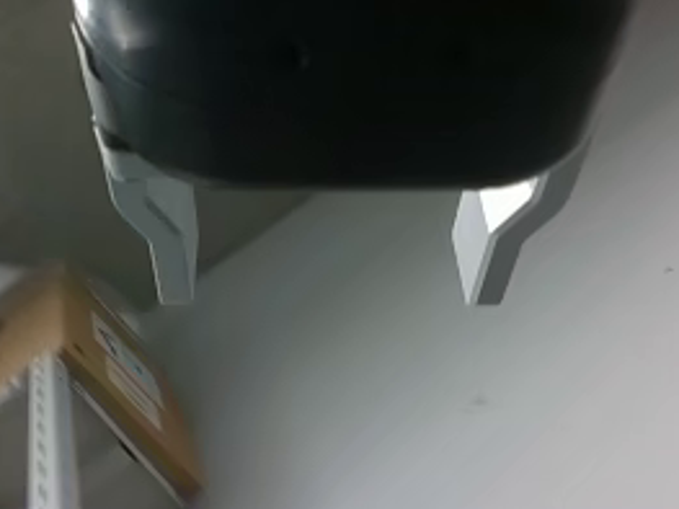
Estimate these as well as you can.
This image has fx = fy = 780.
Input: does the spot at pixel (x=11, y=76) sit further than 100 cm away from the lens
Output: Yes
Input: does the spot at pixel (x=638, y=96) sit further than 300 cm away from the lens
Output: No
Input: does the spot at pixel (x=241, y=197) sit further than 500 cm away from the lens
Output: No
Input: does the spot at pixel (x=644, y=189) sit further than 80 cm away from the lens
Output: Yes
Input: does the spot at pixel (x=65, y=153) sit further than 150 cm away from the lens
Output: Yes
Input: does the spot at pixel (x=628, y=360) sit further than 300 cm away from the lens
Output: No
